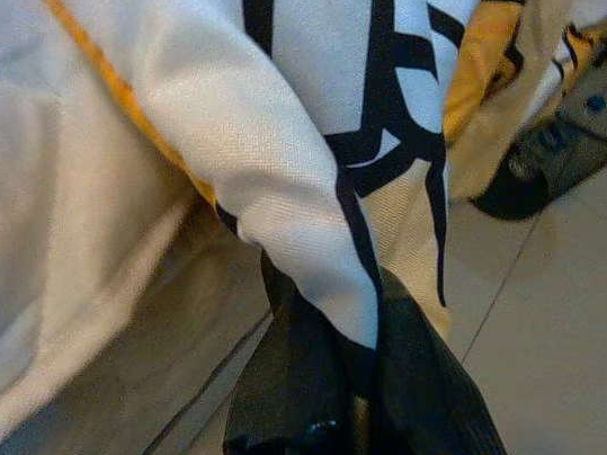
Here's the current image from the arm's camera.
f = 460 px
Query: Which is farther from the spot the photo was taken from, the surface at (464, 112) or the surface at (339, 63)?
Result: The surface at (464, 112).
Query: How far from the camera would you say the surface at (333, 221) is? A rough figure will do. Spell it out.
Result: Six centimetres.
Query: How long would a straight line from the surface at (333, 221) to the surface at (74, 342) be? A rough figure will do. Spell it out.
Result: Six centimetres.
